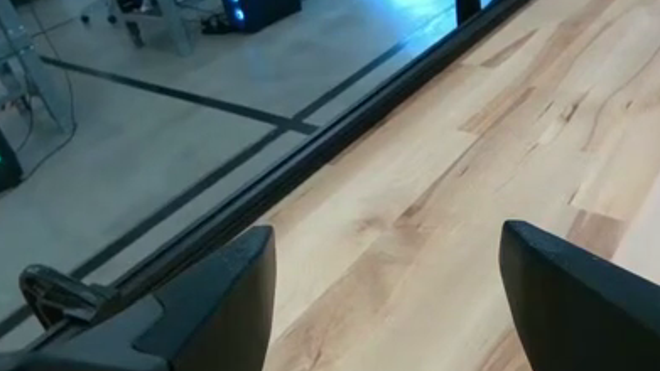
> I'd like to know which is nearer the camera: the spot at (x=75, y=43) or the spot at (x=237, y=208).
The spot at (x=237, y=208).
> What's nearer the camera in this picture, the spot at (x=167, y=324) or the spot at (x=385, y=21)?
The spot at (x=167, y=324).
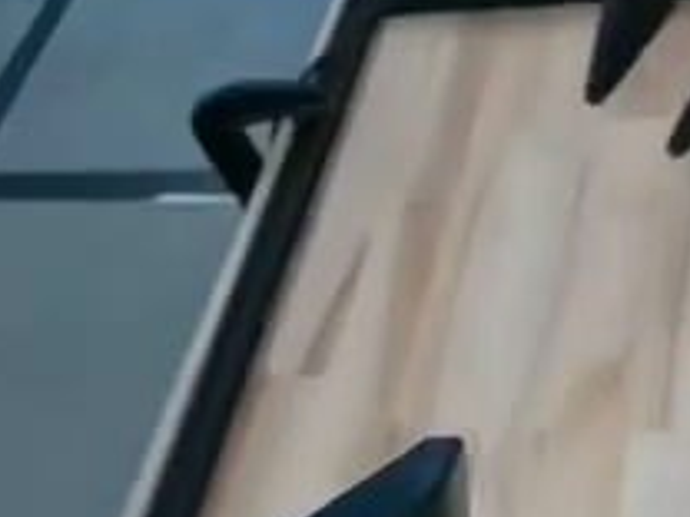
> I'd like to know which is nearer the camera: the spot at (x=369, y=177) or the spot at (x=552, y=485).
The spot at (x=552, y=485).
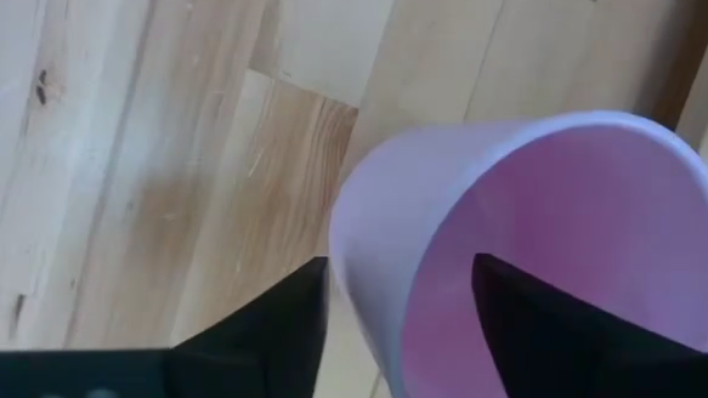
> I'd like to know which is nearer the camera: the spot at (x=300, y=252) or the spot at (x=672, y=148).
The spot at (x=672, y=148).
